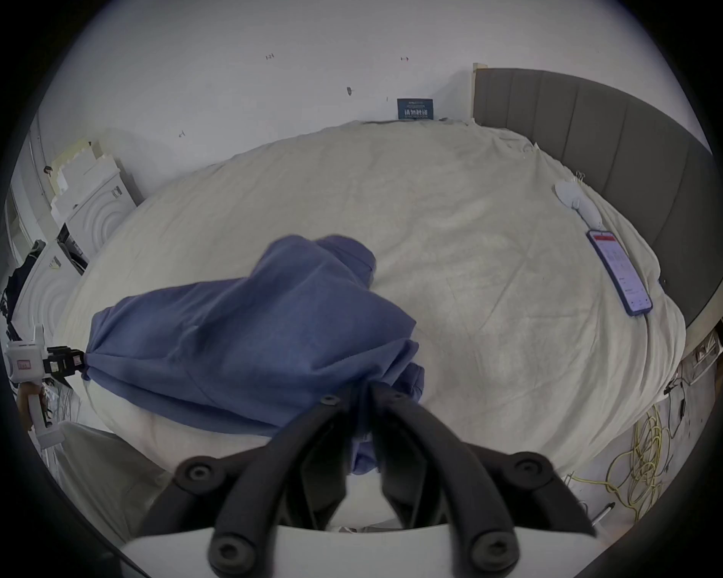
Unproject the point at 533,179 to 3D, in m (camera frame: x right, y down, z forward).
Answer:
(0.353, -0.228, 0.316)

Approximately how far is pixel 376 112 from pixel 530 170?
2.716 ft

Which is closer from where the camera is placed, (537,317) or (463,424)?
(463,424)

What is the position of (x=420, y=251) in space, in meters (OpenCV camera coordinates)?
(0.067, -0.042, 0.238)

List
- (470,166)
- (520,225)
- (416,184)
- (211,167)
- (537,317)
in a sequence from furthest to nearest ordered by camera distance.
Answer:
(211,167), (470,166), (416,184), (520,225), (537,317)

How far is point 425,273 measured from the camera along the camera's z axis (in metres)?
0.219

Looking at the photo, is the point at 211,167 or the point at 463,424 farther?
the point at 211,167

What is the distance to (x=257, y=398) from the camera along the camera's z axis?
130 mm

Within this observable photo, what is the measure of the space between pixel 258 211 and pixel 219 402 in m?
0.318

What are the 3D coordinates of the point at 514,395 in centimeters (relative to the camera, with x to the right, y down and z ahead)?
(12.5, 8.7, 13.4)

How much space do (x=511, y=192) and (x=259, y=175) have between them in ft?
1.856

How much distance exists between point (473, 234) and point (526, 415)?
8.32 inches

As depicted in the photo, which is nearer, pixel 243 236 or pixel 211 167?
pixel 243 236

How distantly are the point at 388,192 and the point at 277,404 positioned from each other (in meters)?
0.316

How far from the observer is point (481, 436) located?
0.402 ft

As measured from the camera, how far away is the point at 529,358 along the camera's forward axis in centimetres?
14.8

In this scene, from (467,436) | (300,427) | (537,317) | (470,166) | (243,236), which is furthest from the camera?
(470,166)

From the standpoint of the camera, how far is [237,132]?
2.728 feet

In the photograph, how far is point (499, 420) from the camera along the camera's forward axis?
0.126m

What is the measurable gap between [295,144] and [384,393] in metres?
0.854

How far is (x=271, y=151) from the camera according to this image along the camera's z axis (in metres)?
0.657

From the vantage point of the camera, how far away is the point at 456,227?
256mm

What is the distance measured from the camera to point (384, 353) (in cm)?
12.4
